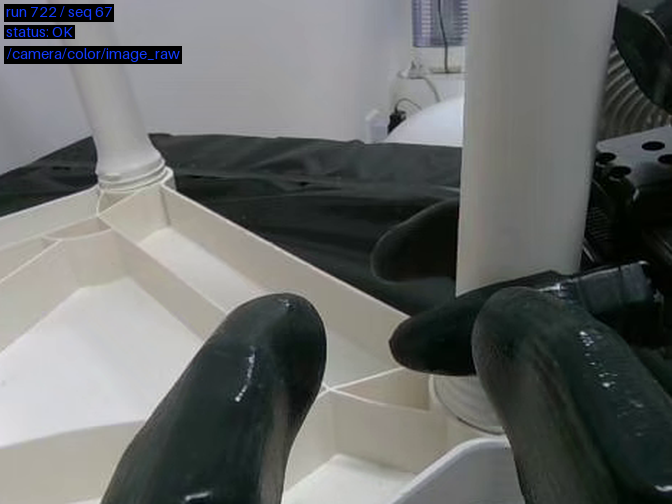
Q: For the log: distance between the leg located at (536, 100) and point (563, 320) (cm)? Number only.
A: 8.0
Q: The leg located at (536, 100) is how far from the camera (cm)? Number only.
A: 14.2
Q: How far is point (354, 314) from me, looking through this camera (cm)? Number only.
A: 26.4
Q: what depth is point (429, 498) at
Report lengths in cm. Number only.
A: 16.9
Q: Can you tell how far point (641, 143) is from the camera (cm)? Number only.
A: 17.4
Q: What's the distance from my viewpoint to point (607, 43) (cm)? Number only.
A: 13.9
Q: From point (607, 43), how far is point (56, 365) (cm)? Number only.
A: 26.8
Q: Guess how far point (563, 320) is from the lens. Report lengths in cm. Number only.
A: 7.8
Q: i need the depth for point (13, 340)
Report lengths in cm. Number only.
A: 31.1
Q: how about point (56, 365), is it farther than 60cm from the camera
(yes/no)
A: No.
